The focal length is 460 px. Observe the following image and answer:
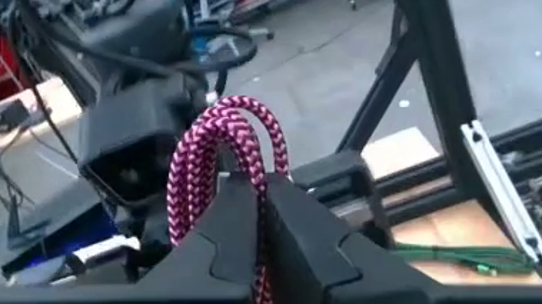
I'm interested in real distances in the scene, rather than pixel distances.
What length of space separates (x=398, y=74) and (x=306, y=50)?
3226 millimetres

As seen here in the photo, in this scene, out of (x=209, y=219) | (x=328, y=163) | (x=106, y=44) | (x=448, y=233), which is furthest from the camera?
(x=448, y=233)

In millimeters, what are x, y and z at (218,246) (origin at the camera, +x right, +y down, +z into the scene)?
(-8, 14, 71)

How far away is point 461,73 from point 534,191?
0.189m

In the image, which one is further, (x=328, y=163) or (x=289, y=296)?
(x=328, y=163)

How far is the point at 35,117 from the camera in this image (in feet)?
6.135

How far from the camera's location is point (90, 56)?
237 millimetres

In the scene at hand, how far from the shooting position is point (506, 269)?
491mm

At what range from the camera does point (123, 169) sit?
20.0cm

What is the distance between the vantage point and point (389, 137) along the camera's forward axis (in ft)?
2.433

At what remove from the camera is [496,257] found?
50.1cm

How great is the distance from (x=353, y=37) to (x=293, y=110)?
3.067 ft

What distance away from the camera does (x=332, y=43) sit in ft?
11.705

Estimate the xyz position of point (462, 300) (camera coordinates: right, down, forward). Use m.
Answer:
(0.014, 0.011, 0.038)

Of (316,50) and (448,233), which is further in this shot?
(316,50)

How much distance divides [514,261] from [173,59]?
0.410m

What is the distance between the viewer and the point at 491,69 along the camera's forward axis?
2.522 meters

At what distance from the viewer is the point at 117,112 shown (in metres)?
0.199

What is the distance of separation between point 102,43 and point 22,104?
199.6 centimetres

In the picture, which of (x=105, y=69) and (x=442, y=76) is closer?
(x=105, y=69)

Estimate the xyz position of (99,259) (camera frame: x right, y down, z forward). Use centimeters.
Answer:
(-8.2, 5.1, 21.8)

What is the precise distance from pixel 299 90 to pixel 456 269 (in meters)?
2.680

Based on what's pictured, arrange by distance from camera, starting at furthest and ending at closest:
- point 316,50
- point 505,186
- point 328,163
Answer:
point 316,50 → point 505,186 → point 328,163
